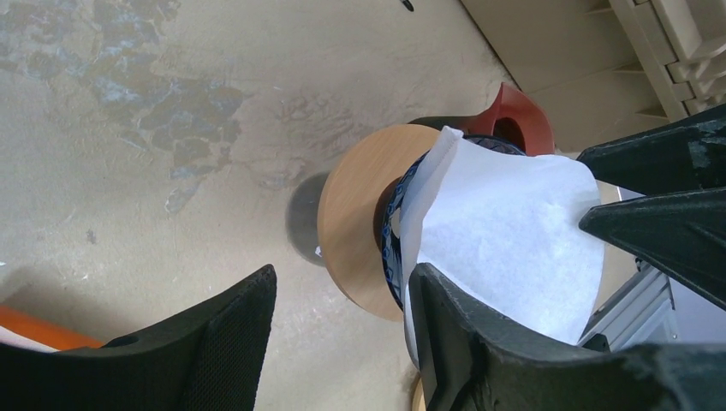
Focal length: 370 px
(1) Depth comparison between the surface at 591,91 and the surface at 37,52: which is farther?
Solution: The surface at 591,91
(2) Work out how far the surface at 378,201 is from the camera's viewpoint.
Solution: 213 millimetres
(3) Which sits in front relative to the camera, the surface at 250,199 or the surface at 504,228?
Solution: The surface at 504,228
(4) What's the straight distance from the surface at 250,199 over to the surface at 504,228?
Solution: 229 millimetres
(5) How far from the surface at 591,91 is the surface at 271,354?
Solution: 416 millimetres
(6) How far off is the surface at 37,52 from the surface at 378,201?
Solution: 258 millimetres
